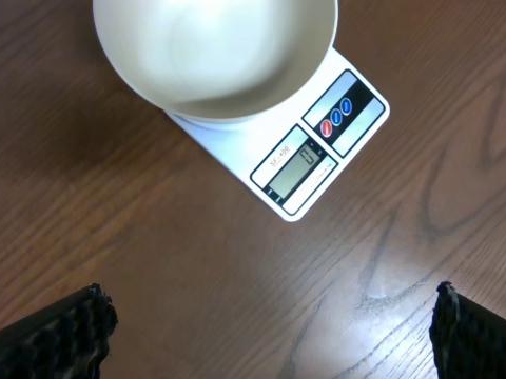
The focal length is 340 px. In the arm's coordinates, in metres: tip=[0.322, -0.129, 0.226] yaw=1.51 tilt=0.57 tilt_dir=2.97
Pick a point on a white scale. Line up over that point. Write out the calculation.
White scale: at (288, 148)
Where the gripper would land: (255, 250)
Offset right in the image ≈ 0.027 m
Offset up in the image ≈ 0.094 m
Image right, in the arm's axes = (cos(yaw), sin(yaw)) = (cos(1.51), sin(1.51)) = (0.061, 0.998)
Image up, in the arm's axes = (-sin(yaw), cos(yaw)) = (-0.998, 0.061)
Move = offset right * image right + offset up * image up = 0.027 * (0.061, 0.998) + 0.094 * (-0.998, 0.061) = (-0.092, 0.033) m
New position = tip + move = (0.322, -0.129) + (-0.092, 0.033) = (0.230, -0.096) m
Length of the move = sqrt((-0.092)^2 + 0.033^2) = 0.098 m
Lined up to begin with (within 0.02 m)? 0.098 >= 0.02, so no
